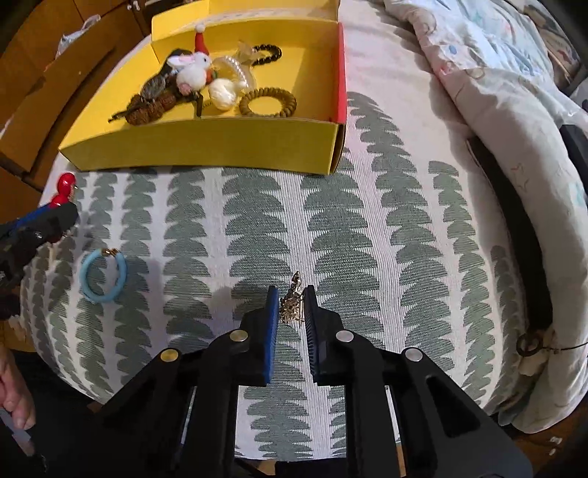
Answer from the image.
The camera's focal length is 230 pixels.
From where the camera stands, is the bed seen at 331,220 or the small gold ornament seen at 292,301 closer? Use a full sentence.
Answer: In this photo, of the bed seen at 331,220 and the small gold ornament seen at 292,301, the one closer to the camera is the small gold ornament.
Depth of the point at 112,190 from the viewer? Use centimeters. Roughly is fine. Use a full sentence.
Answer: The photo places the point at 112,190 at a depth of 20 cm.
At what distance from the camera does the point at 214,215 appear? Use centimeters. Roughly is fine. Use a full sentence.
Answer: The range from the camera to the point at 214,215 is 18 cm.
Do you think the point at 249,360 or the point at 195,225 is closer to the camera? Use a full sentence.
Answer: Between the point at 249,360 and the point at 195,225, the one more in the foreground is the point at 249,360.
